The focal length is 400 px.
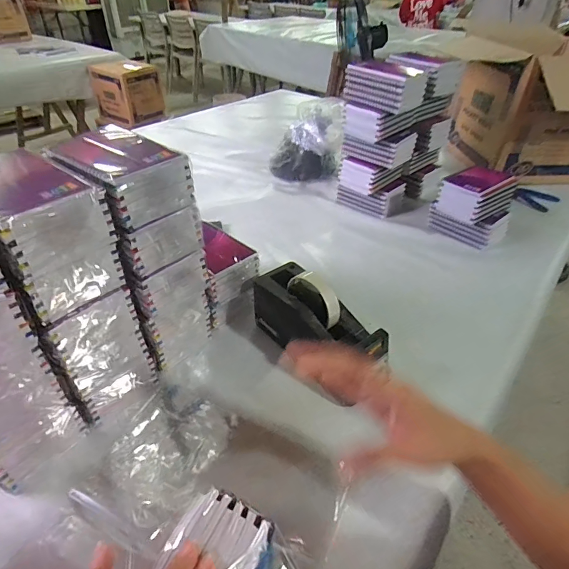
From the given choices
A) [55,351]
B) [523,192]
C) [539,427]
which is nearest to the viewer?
[55,351]

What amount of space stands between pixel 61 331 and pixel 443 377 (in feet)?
1.574

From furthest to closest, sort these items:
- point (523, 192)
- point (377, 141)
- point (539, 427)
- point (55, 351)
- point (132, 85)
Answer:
point (132, 85) > point (539, 427) > point (523, 192) > point (377, 141) > point (55, 351)

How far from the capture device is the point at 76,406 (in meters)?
0.441

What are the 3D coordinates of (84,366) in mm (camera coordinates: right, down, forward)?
(-217, 89, 430)

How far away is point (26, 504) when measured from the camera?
405 millimetres

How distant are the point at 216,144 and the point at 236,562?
1.122 meters

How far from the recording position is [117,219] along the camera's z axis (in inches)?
15.10

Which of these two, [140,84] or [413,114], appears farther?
[140,84]

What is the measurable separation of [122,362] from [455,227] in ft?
2.127

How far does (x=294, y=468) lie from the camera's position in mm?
454

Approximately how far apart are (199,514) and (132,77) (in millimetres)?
2292

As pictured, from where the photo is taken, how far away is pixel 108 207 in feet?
1.205

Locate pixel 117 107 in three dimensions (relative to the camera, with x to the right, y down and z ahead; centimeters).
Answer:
(-90.5, -95.9, 215.3)

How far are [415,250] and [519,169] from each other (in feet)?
1.413

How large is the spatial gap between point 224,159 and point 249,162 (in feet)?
0.251

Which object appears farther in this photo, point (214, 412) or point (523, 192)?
point (523, 192)

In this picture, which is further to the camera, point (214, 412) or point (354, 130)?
point (354, 130)

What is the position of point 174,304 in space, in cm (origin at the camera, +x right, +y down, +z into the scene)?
(-13.2, 2.4, 47.9)

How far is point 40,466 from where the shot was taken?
1.420 feet

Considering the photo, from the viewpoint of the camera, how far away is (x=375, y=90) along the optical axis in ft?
2.390

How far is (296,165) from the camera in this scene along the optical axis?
3.106 feet

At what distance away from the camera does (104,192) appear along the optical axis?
0.357 meters
